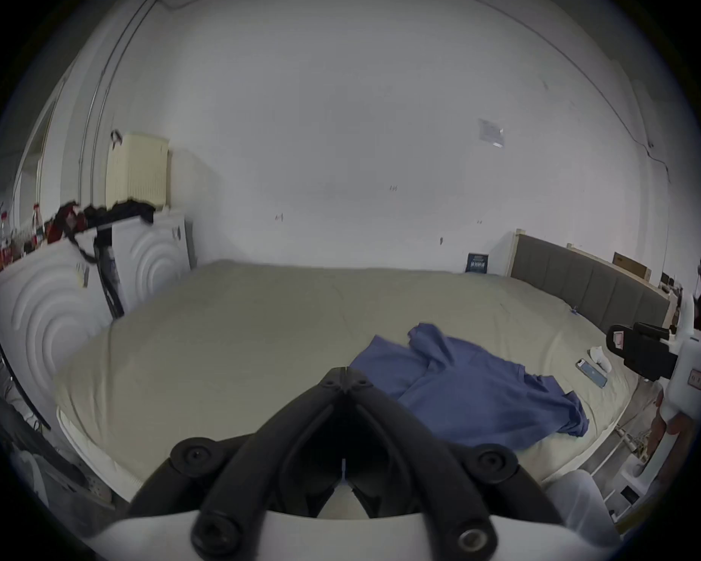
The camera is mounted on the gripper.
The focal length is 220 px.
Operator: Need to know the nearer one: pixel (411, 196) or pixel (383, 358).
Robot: Pixel (383, 358)
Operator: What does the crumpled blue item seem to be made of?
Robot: It seems to be made of soft fabric.
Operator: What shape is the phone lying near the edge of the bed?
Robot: It is a flat rectangle.
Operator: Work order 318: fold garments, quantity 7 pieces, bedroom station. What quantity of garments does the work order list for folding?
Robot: 7 pieces
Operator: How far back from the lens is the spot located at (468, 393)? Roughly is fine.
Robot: 15 inches
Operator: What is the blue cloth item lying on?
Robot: It is lying on a bed with a plain, pale greenish-beige sheet.
